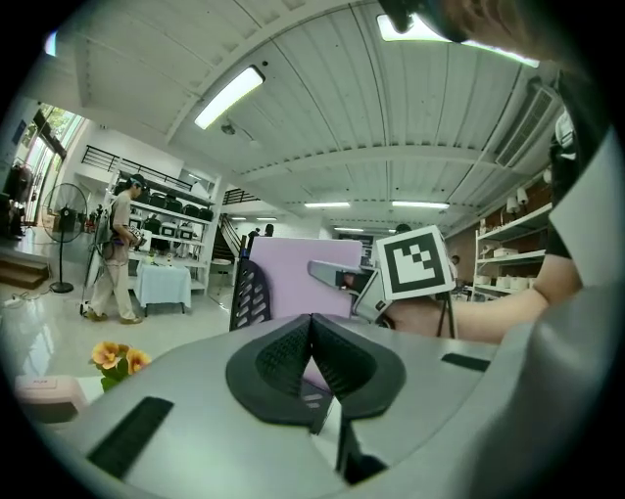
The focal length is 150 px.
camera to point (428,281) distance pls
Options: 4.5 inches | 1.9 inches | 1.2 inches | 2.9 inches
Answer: 4.5 inches
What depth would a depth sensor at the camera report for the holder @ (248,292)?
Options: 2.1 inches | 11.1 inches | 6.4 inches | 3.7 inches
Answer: 11.1 inches
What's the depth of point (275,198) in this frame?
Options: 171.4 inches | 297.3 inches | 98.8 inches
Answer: 171.4 inches
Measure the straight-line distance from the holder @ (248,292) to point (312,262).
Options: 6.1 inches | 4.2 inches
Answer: 6.1 inches
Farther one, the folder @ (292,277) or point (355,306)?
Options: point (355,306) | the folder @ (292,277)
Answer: the folder @ (292,277)
